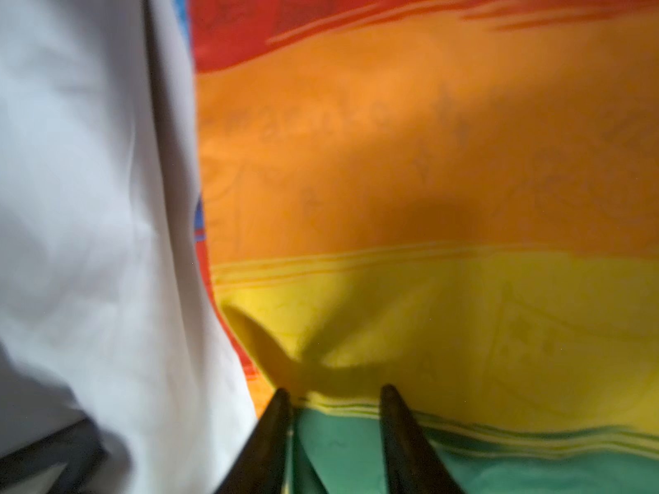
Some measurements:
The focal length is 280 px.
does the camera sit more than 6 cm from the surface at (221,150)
Yes
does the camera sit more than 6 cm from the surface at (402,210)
Yes
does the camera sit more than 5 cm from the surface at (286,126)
Yes
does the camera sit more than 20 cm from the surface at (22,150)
No
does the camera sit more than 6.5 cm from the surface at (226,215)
Yes
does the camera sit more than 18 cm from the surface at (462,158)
No
